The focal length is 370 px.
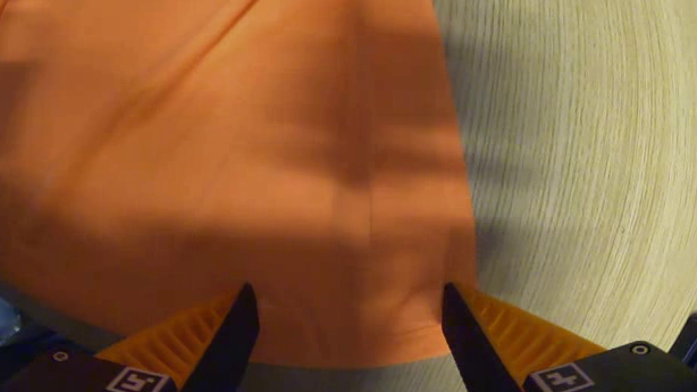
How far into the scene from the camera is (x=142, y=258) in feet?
0.50

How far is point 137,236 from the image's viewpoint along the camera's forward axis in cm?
15.1

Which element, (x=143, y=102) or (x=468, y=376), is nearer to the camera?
(x=468, y=376)

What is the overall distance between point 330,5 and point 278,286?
5.54 inches

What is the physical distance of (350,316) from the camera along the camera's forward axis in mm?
150

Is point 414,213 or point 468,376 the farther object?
point 414,213

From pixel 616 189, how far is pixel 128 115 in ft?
0.77

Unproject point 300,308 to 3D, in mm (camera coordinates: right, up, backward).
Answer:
(-20, -56, -152)

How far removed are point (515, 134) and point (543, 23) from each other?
0.212ft

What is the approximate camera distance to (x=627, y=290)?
0.14 meters

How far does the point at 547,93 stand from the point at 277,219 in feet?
0.43

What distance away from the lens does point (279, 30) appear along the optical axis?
141 mm

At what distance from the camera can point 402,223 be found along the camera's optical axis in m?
0.14

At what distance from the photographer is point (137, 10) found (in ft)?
0.46

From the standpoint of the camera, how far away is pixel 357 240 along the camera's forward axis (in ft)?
0.48

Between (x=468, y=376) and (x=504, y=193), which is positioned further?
(x=504, y=193)

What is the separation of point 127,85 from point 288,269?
4.83 inches

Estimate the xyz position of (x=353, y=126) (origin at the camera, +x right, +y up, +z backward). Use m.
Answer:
(0.002, 0.031, -0.142)

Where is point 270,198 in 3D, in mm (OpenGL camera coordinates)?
(-32, -2, -147)

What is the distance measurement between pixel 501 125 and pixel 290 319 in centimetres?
13.0

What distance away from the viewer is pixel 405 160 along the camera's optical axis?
0.14m
